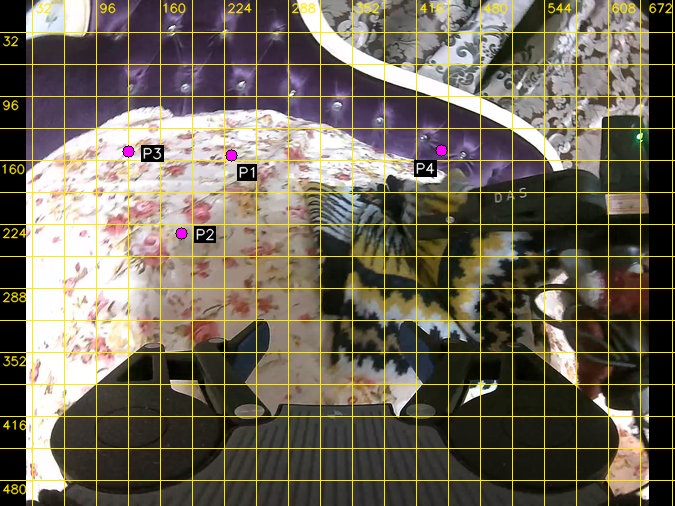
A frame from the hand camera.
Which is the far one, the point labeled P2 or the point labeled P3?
the point labeled P3
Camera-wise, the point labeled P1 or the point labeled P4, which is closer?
the point labeled P1
